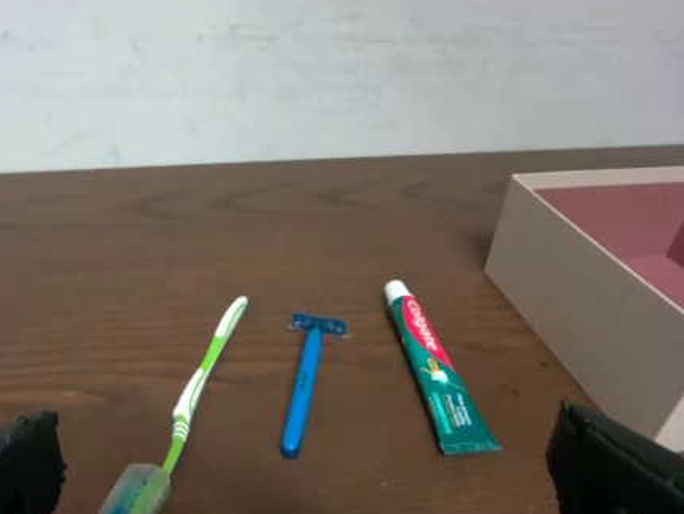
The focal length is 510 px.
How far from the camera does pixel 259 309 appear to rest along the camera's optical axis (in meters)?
0.387

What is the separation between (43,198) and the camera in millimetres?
499

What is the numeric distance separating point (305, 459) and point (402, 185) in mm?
373

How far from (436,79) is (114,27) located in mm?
364

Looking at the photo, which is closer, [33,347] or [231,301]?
[33,347]

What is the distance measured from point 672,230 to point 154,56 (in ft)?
1.718

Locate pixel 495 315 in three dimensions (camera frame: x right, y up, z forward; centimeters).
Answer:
(11.6, -4.5, 40.6)

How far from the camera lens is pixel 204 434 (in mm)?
288

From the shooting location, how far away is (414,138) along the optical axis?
65.7 cm

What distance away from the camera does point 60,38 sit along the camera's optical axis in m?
0.482

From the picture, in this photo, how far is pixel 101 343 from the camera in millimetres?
338

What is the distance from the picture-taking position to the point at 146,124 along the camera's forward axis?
552mm

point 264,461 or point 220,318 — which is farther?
point 220,318

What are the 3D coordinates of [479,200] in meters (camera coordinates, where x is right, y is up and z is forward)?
(0.148, 0.062, 0.574)

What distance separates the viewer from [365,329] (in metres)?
0.377

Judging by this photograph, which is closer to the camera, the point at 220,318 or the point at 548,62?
the point at 220,318

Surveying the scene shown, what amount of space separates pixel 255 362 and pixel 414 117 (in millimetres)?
414

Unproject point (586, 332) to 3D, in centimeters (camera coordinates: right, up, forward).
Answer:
(15.4, -4.8, 33.9)

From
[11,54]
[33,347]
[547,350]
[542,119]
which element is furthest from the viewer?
[542,119]

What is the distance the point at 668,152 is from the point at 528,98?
0.798 ft

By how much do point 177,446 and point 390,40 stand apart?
48.4cm

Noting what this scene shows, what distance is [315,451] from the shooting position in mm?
288

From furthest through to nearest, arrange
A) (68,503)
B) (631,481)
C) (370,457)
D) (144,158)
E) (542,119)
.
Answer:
(542,119)
(144,158)
(370,457)
(68,503)
(631,481)
